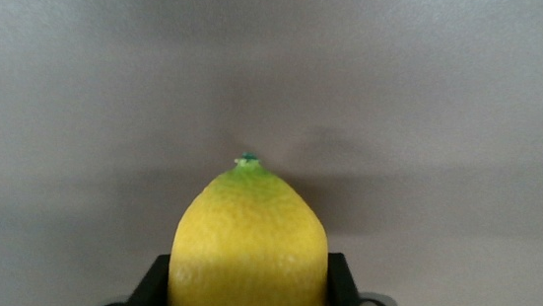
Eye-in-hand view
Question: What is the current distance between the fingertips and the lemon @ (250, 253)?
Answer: 44 mm

